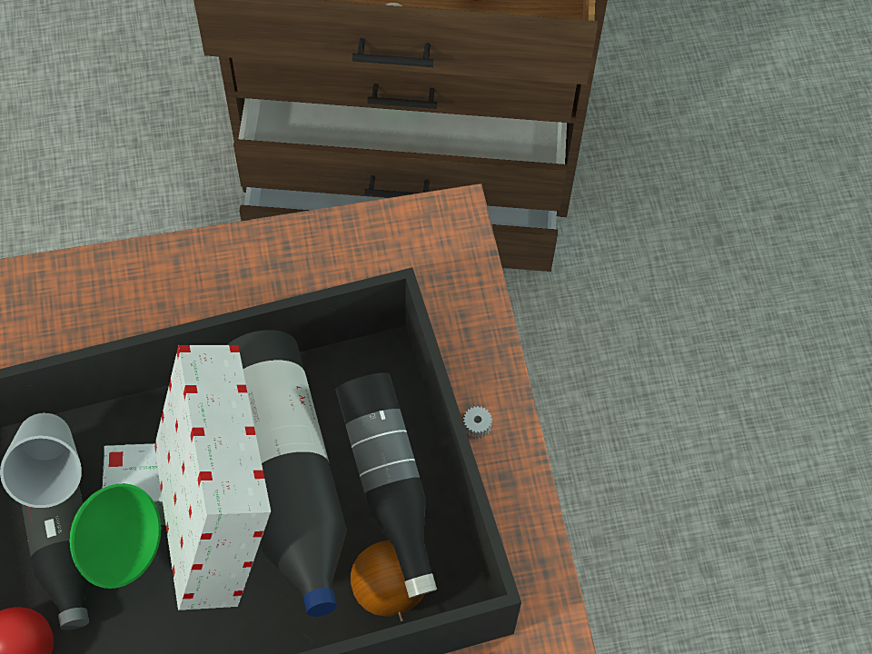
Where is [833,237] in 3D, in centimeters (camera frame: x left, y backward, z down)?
(-70.2, -265.1, -15.8)

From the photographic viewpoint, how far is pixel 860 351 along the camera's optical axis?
255.1 centimetres

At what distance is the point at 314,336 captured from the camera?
68.31 inches

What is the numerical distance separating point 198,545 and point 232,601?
0.387 feet

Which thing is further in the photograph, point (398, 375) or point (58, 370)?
point (398, 375)

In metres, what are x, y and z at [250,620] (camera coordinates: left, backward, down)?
(0.200, -1.614, 0.316)

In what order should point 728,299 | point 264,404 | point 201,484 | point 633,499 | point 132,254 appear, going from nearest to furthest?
point 201,484 < point 264,404 < point 132,254 < point 633,499 < point 728,299

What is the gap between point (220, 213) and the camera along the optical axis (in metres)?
2.650

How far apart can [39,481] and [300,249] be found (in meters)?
0.436

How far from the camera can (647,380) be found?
2.519 meters

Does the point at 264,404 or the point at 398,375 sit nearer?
the point at 264,404

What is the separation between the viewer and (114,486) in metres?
1.553

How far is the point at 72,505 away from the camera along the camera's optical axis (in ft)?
5.292

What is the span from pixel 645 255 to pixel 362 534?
44.21 inches

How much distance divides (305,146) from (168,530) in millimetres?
968

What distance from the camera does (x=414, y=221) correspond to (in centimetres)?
184.6

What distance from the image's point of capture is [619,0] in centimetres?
288.0
